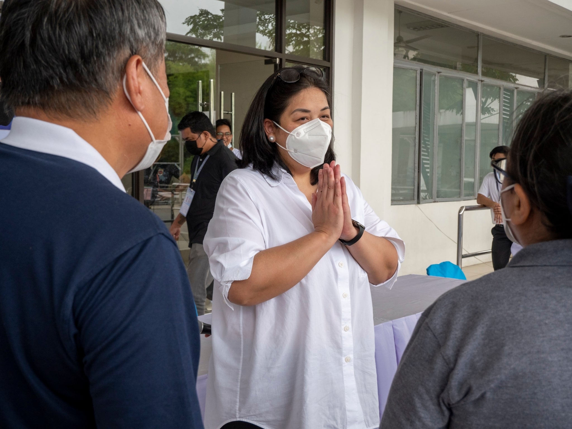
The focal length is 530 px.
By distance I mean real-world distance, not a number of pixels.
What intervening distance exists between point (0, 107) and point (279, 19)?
3.46 metres

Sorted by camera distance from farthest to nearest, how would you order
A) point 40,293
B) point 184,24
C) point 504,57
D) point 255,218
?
point 504,57 → point 184,24 → point 255,218 → point 40,293

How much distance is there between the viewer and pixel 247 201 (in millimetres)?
1406

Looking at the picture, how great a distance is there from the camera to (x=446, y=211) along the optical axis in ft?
24.0

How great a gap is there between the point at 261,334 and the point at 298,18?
186 inches

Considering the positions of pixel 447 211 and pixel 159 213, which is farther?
pixel 447 211

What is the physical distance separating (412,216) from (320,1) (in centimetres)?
286

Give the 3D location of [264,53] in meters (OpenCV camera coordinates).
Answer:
(-0.21, -1.57, 5.16)

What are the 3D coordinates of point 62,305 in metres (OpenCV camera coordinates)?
(-0.26, 0.11, 0.61)

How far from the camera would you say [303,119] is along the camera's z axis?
1.62 metres

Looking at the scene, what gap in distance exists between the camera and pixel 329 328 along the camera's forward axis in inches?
53.8

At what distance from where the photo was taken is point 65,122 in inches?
28.4

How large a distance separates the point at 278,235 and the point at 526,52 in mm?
8621

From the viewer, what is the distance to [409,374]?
82 centimetres

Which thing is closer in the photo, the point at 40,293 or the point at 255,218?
the point at 40,293

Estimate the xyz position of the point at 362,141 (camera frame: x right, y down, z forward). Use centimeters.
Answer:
(83, -80, 577)

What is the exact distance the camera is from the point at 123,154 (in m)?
0.78

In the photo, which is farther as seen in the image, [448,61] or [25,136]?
[448,61]

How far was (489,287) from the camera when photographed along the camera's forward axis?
77 centimetres

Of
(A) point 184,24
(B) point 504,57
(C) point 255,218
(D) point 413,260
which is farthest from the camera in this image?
(B) point 504,57

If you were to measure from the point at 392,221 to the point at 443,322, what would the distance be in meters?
5.83

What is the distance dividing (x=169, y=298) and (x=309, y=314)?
739mm

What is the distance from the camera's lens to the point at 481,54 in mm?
7645
